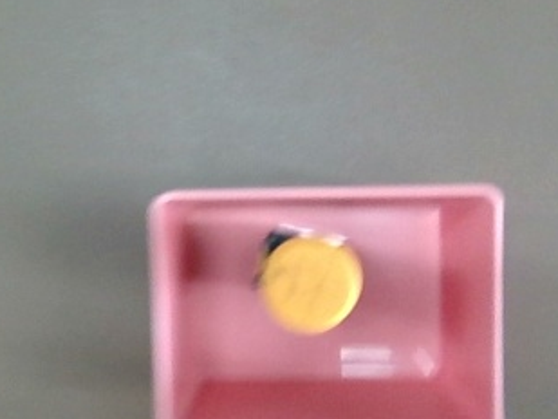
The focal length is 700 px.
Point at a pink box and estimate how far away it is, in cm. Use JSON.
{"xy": [407, 372], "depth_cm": 36.1}
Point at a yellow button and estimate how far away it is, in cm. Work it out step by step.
Pixel: (311, 275)
Opposite edges: (259, 284), (362, 284)
Apparent size = 362 - 259 = 103 px
Physical size ≈ 4.1 cm
Distance = focal length · physical size / apparent size = 700 · 4.1 / 103 = 27.9 cm
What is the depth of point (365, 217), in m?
0.357
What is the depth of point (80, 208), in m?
0.364
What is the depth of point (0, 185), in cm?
36.5
